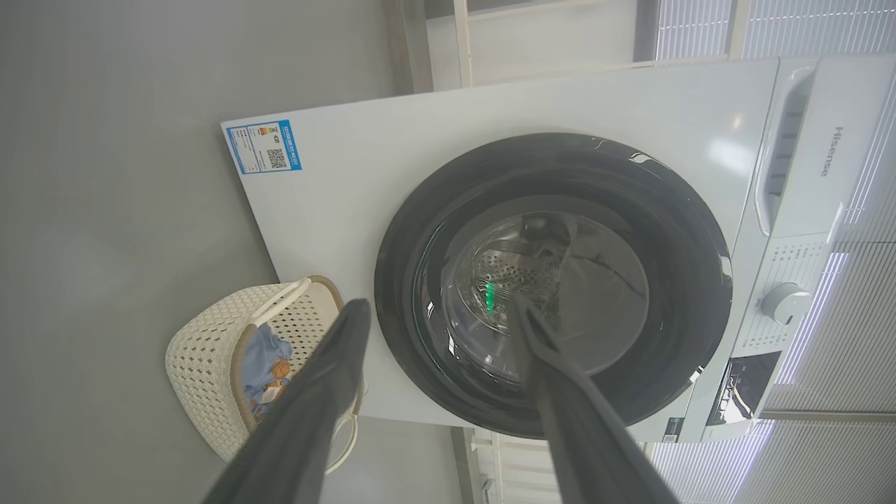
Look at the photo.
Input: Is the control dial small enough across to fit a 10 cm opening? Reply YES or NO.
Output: YES.
